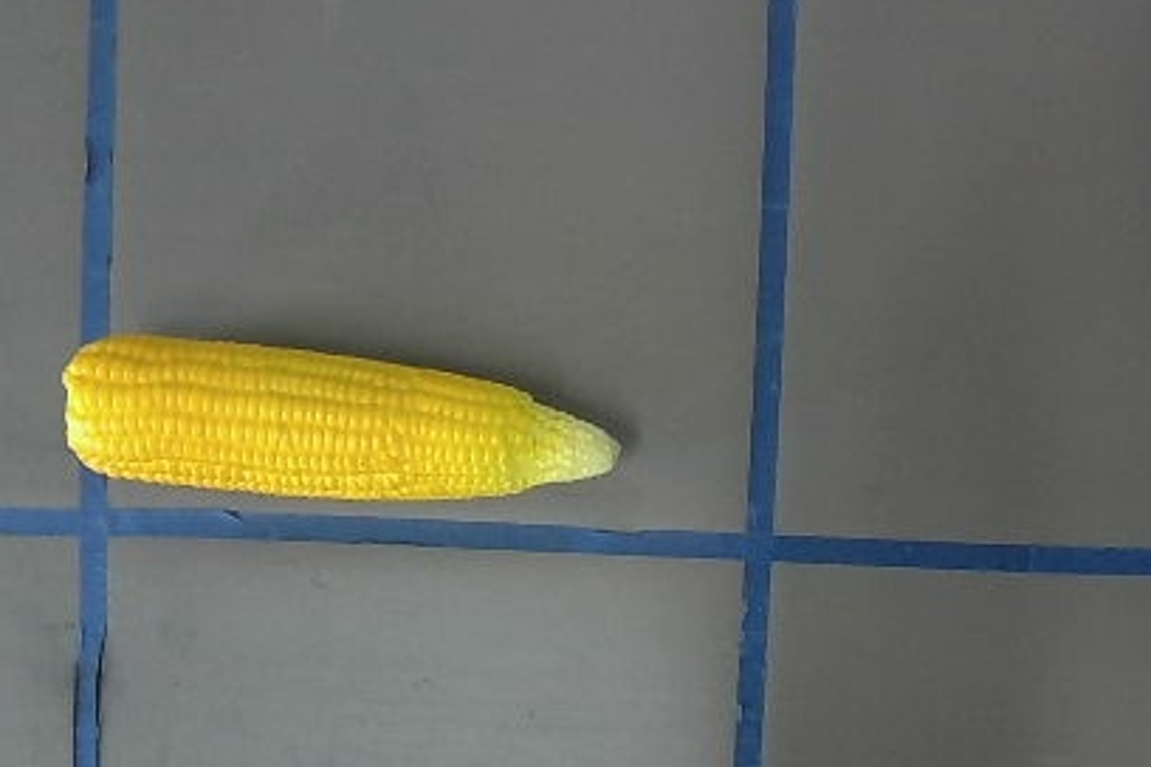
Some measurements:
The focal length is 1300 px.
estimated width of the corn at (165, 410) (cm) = 5
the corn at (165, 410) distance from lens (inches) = 17
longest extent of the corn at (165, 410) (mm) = 179
